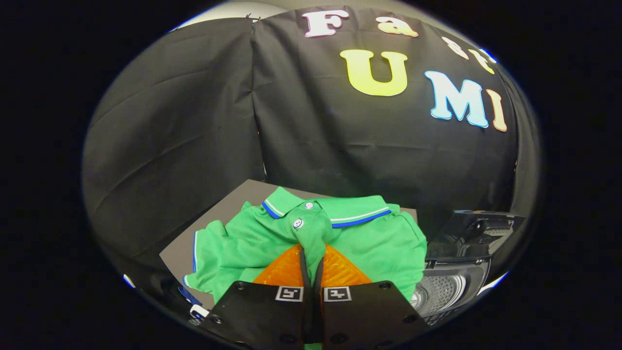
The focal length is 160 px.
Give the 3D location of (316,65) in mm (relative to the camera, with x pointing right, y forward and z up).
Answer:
(5, 530, 597)

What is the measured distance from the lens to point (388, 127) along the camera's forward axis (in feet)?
2.073

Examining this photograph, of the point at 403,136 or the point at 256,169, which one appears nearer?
the point at 403,136

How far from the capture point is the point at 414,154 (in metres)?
0.642

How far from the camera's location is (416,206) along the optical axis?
75.7 centimetres

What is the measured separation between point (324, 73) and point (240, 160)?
0.615 meters

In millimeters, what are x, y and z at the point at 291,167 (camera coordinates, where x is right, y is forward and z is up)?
(-128, 842, 71)

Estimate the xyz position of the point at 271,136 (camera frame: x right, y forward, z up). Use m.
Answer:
(-0.223, 0.747, 0.244)

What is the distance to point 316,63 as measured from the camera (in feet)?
1.721

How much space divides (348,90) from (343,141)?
28.7cm

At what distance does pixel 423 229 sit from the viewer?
2.644 ft

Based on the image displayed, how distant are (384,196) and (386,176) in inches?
5.35

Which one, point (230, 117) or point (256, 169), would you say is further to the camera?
point (256, 169)

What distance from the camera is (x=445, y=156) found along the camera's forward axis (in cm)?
56.9

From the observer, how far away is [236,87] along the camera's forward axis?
520 millimetres

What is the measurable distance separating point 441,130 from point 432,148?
0.119 m

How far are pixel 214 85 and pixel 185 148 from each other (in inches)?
12.56

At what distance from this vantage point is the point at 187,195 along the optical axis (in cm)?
47.1

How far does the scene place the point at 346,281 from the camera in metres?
0.076

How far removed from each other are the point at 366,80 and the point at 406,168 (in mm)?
528

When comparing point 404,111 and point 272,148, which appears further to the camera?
point 272,148
